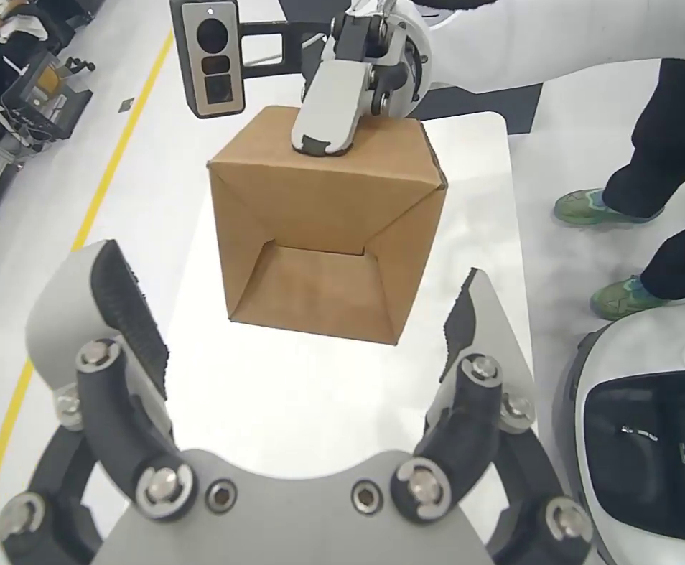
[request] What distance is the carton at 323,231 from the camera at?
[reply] The depth is 5.3 in.
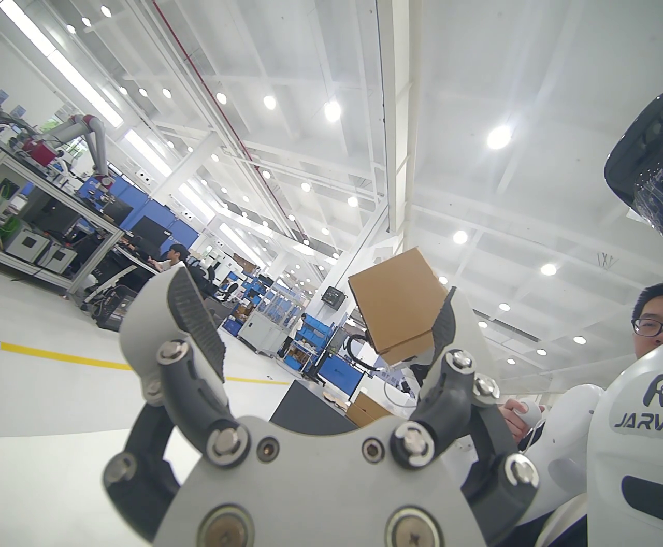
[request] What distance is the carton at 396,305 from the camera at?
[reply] The depth is 8.6 in.
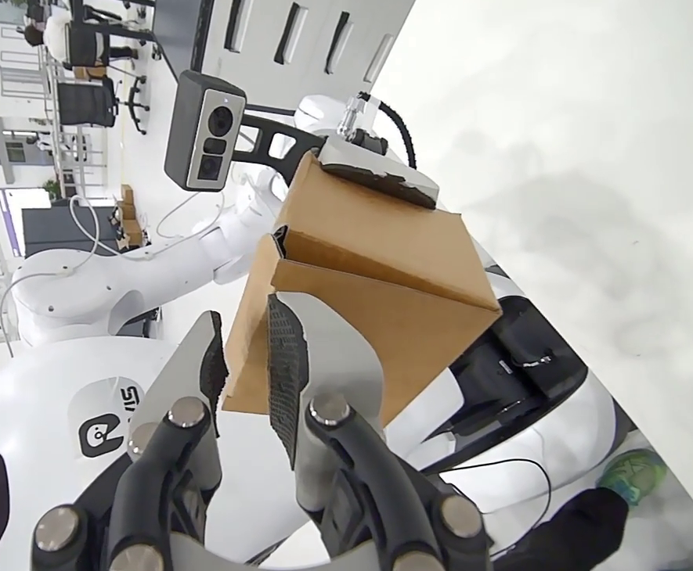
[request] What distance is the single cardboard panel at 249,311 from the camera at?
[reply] The depth is 6.3 in.
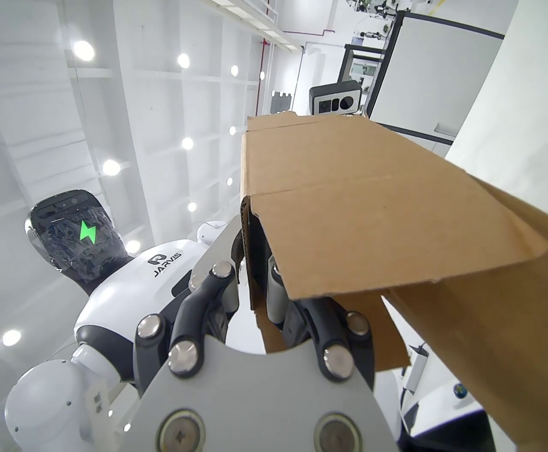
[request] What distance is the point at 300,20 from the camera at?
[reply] The depth is 219.2 in.
